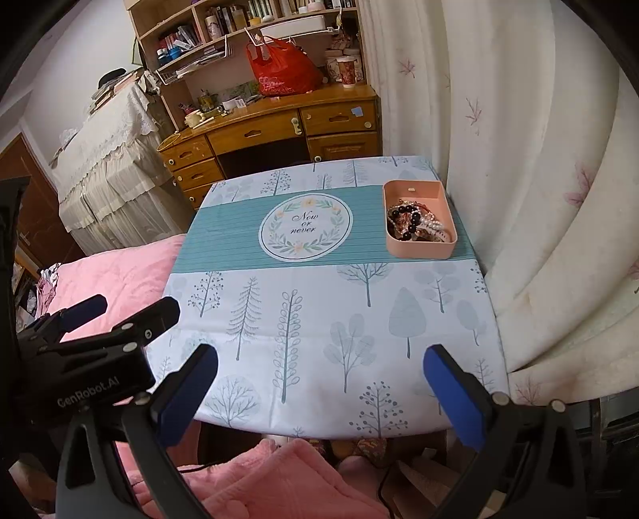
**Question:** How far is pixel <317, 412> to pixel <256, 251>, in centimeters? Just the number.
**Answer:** 33.8

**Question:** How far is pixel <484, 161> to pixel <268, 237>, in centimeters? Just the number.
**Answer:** 44.6

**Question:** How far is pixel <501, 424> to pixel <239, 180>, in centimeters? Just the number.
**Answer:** 78.8

